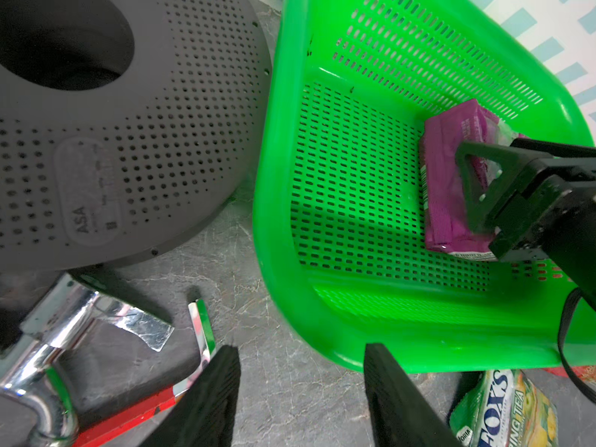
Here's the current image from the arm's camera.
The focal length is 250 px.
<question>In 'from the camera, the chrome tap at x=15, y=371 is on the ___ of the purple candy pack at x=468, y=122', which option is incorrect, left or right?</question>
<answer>right</answer>
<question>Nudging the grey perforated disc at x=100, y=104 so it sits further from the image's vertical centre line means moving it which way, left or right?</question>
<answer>left</answer>
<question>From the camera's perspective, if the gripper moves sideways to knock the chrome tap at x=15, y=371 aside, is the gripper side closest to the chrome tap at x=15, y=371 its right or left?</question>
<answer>left</answer>
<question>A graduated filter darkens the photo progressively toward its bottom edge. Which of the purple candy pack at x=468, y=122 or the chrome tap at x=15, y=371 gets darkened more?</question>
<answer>the chrome tap</answer>
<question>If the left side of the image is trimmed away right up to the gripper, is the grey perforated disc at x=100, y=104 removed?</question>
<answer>yes</answer>
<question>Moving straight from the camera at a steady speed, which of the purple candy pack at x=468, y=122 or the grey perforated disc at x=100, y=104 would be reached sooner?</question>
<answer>the grey perforated disc</answer>
